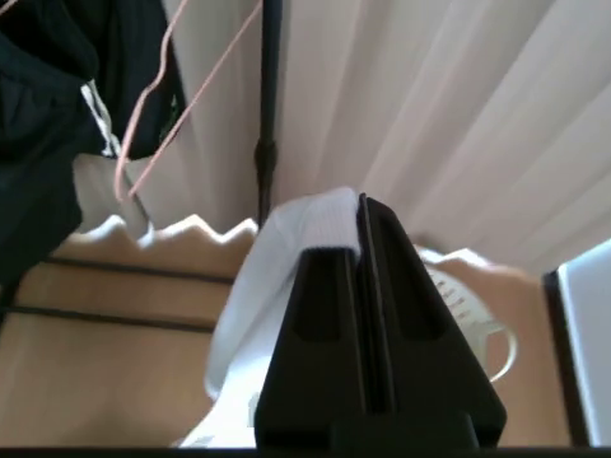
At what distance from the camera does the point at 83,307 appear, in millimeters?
Roughly 1277 mm from the viewpoint.
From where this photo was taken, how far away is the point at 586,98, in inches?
Its depth is about 28.1 in.
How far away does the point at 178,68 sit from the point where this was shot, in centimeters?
Roughly 78.4 cm from the viewpoint.
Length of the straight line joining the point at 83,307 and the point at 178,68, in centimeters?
Best guess: 85.2 cm.
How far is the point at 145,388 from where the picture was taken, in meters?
1.199 m from the camera.
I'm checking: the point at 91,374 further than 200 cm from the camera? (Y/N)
N
